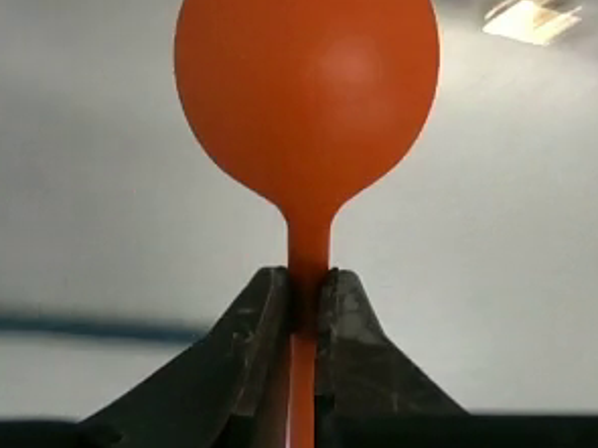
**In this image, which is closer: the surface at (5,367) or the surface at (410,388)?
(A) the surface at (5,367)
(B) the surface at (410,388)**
B

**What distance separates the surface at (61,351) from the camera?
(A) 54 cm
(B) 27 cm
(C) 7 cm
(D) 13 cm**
B

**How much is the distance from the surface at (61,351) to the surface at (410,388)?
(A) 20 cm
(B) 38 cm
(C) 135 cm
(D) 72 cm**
A

